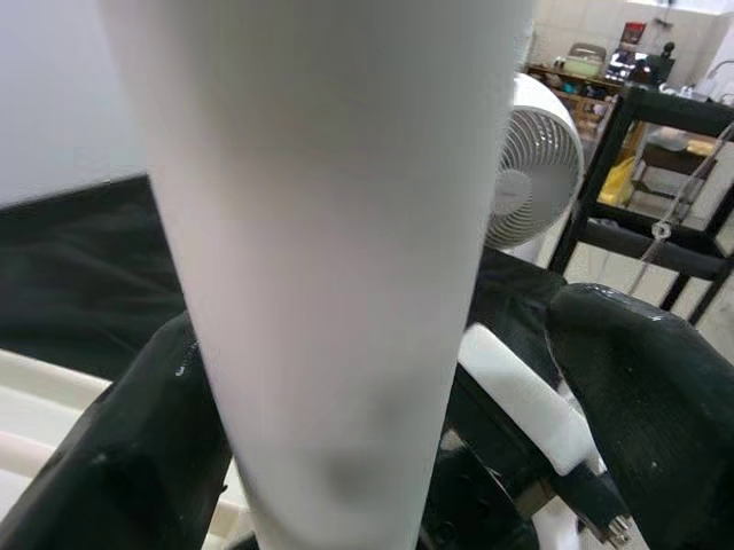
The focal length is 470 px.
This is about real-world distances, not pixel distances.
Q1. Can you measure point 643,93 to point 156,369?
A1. 97.1 centimetres.

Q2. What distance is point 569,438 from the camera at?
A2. 10.8 centimetres.

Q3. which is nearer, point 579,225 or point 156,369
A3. Point 156,369.

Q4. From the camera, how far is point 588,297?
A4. 8.8 centimetres.

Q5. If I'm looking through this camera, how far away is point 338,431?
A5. 6.2 centimetres.

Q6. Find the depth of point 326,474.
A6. 6.6 centimetres.

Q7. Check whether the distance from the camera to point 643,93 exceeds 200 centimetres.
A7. No.

